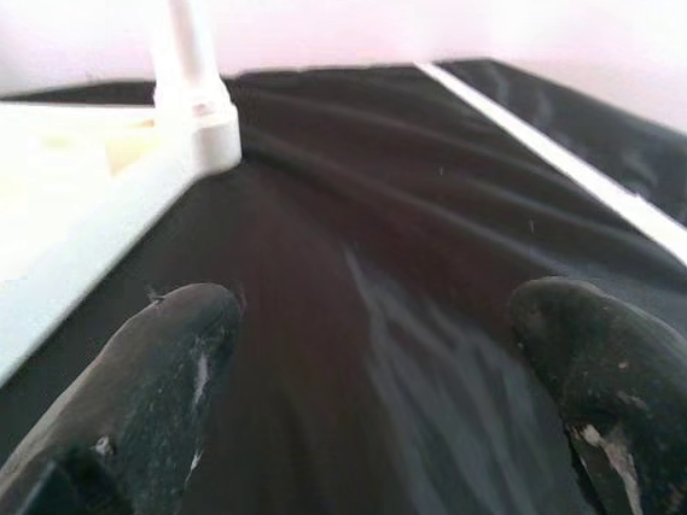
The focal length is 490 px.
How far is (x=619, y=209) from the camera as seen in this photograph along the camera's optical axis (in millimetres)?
289

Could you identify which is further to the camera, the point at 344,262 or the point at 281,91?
the point at 281,91

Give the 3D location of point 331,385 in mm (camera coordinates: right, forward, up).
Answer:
(-5, 186, -48)

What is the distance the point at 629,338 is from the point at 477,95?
43.2 centimetres

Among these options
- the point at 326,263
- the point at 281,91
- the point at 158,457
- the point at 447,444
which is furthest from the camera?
the point at 281,91

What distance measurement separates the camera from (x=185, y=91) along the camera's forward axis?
0.289 m

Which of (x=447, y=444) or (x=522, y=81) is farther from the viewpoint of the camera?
(x=522, y=81)

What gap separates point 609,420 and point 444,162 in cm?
28.9

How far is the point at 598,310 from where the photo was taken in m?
0.080

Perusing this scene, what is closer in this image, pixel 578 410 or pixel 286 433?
pixel 578 410

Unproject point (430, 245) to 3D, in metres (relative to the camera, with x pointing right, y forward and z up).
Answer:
(0.045, 0.258, 0.006)

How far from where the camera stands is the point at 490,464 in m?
0.159

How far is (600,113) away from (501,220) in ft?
0.696

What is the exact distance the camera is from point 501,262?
0.805ft

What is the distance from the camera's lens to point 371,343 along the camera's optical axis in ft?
0.665

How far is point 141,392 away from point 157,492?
0.013 m

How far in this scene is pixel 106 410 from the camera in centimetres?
6.1

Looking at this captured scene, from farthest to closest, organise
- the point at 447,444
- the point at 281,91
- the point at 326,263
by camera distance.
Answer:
the point at 281,91 → the point at 326,263 → the point at 447,444

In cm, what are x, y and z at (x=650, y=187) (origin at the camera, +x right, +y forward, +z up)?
(19.3, 31.0, 4.4)

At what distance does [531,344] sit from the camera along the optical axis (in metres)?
0.092

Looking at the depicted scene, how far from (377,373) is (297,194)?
0.151 metres

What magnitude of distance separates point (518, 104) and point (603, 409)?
1.395 feet

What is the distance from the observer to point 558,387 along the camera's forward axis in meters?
0.082
